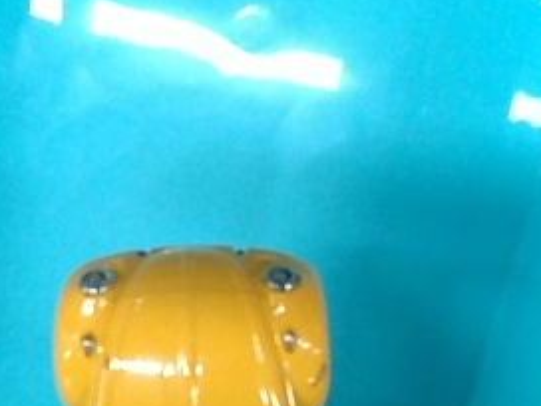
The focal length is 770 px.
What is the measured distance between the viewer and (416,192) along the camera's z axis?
0.278 metres

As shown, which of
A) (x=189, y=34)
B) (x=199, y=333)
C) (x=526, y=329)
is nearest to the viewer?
(x=199, y=333)

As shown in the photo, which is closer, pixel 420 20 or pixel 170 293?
pixel 170 293

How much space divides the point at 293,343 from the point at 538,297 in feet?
0.497

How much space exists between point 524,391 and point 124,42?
0.596 ft

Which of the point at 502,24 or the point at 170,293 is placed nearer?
the point at 170,293

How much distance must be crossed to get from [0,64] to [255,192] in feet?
0.340

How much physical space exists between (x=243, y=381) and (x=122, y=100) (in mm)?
180

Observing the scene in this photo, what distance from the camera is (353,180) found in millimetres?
280

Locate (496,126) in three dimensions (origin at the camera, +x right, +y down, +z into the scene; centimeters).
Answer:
(7.8, -2.6, 27.3)

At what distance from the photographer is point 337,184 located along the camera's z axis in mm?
280

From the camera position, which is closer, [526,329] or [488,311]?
[526,329]

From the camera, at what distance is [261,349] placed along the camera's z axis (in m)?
0.125

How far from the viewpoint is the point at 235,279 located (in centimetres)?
13.3

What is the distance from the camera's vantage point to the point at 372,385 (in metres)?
0.287

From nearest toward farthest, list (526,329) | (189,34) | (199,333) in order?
(199,333), (526,329), (189,34)

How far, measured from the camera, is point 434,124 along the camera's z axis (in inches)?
10.83

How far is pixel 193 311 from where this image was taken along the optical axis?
126mm

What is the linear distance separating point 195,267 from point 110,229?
160 millimetres

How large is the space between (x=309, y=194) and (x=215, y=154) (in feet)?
0.121

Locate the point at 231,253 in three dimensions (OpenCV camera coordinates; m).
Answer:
(-0.007, 0.010, 0.142)

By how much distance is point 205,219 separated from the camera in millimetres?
286

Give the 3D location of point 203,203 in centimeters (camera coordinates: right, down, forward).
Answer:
(-2.5, 0.1, 28.5)
